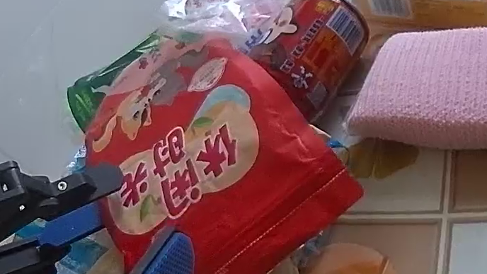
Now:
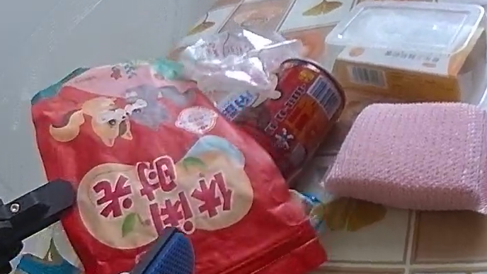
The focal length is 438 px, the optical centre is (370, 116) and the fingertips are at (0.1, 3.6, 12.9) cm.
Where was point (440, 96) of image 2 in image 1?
[473, 22]
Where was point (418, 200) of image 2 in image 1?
[454, 138]
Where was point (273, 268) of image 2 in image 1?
[290, 224]
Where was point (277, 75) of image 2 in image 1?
[292, 7]
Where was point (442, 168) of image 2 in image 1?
[480, 100]
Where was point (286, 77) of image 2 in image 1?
[302, 9]
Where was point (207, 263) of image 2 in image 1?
[217, 229]
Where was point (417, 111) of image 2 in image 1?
[448, 39]
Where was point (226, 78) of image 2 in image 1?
[237, 20]
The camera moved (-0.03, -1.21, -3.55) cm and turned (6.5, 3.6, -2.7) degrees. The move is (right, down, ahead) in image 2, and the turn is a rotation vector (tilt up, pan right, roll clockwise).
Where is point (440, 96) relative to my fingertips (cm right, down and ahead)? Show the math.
Match in image 1: (473, 22)
Lens distortion: too large to triangulate
Depth by eye ≈ 34.4 cm
Right of the camera = (x - centre x) × depth / focal length = (440 - 370) × 34.4 / 438 = 5.5 cm
Down from the camera = (y - centre y) × depth / focal length = (96 - 116) × 34.4 / 438 = -1.6 cm
Offset = (right, down, depth) - fingertips = (5.5, -1.6, 34.4) - (0.1, 3.6, 12.9) = (5.4, -5.2, 21.5) cm
Would closing now pinch that exact spot? no
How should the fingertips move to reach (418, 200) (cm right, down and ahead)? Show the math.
Match in image 1: (454, 138)
Lens distortion: small
Corrected for the turn = (454, 138) rotated by (-6.5, -3.6, 2.7) degrees = (424, 191)
Shift in y = 191 - 200 = -9 px, too small to triangulate
Depth by eye ≈ 26.8 cm
Right of the camera ≈ 3.0 cm
Down from the camera ≈ 5.3 cm
Offset = (right, down, depth) - fingertips = (3.0, 5.3, 26.8) - (0.1, 3.6, 12.9) = (2.9, 1.7, 13.9) cm
Would closing now pinch that exact spot? no
